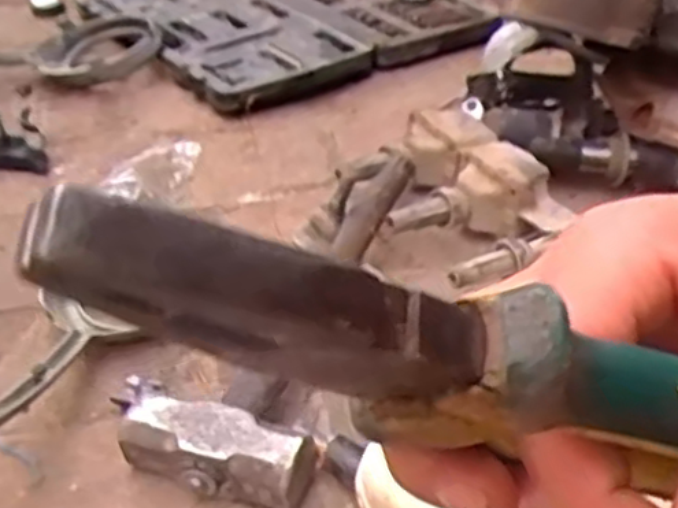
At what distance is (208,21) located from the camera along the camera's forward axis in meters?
0.996

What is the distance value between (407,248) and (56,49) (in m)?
0.424

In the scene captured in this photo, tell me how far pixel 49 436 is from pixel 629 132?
1.772ft

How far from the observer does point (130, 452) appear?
52.9cm

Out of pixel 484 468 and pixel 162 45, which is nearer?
pixel 484 468

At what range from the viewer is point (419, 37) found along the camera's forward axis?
991 millimetres

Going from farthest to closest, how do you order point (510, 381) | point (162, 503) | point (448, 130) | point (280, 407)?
point (448, 130)
point (280, 407)
point (162, 503)
point (510, 381)

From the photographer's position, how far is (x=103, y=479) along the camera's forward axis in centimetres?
53.4

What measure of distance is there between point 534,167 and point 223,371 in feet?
0.967

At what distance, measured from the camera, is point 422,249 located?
2.312 feet

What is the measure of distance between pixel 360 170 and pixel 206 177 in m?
0.138

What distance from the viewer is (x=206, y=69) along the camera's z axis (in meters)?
0.900

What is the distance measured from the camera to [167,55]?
90.8cm

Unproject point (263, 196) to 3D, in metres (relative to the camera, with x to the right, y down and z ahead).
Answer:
(-0.063, -0.048, 0.772)

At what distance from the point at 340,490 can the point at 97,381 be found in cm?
17.7

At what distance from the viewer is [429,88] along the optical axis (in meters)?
0.942

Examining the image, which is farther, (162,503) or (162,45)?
(162,45)

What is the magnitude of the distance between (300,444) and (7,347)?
0.754 feet

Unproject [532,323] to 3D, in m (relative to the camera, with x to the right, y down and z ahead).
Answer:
(0.032, 0.011, 0.147)

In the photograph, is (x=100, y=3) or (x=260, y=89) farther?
(x=100, y=3)

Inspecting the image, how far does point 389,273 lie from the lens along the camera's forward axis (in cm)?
70.6

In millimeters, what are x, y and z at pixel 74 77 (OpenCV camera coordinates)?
(-251, -168, 887)

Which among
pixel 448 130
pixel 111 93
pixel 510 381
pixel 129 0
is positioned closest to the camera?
pixel 510 381
